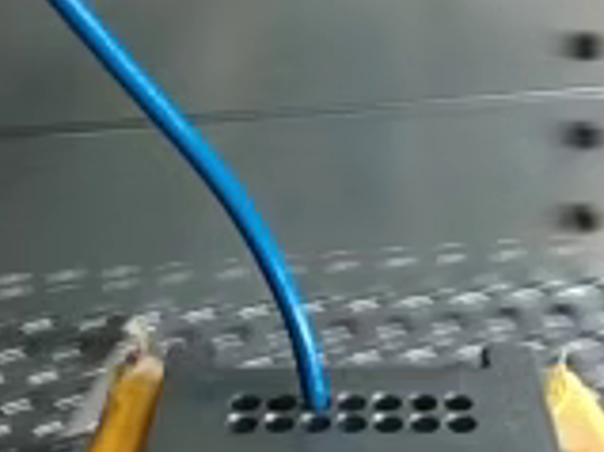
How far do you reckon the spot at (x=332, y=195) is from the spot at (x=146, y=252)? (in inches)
2.8 inches
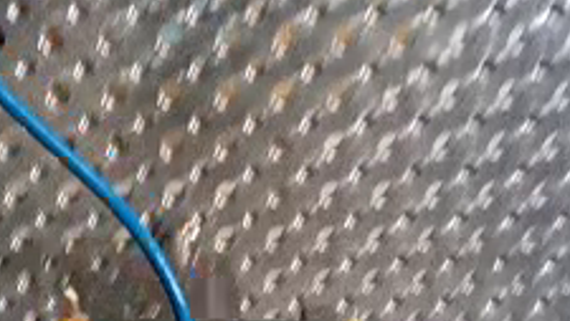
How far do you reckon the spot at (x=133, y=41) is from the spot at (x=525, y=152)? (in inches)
5.9 inches
